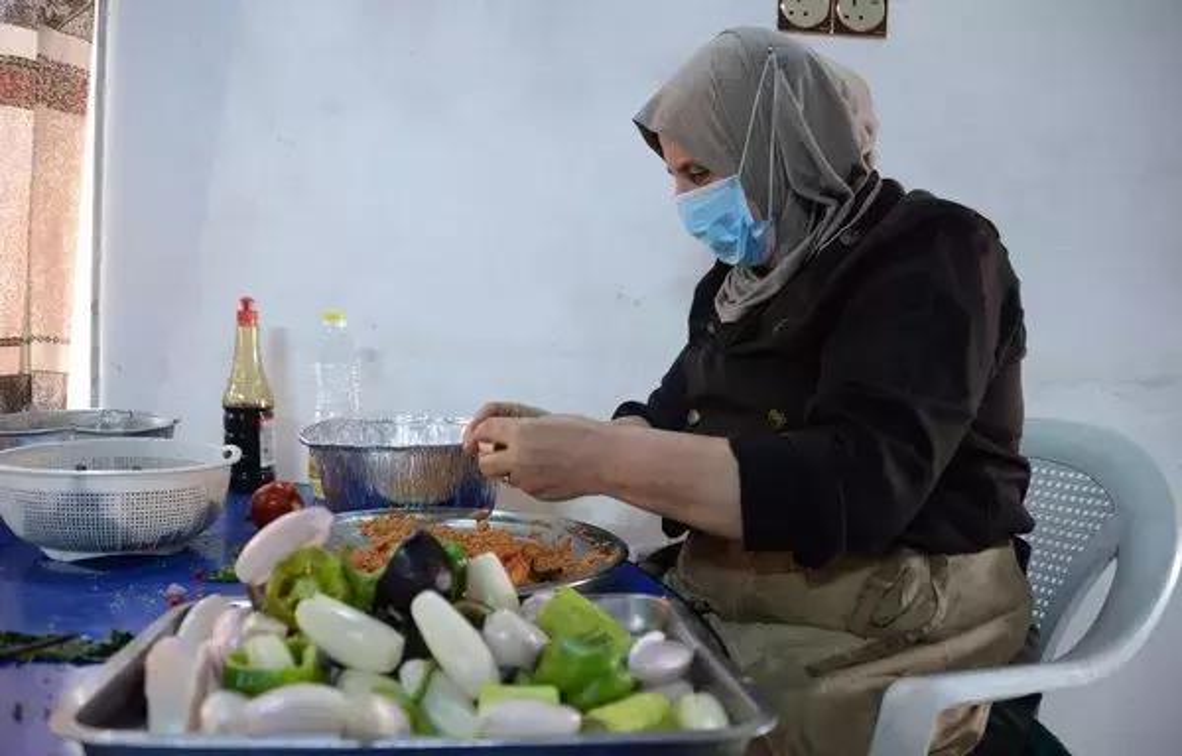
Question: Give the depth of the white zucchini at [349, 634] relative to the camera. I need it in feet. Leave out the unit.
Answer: 4.8

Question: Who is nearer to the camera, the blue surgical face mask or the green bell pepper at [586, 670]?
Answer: green bell pepper

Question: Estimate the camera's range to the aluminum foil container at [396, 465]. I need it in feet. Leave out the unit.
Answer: 7.5

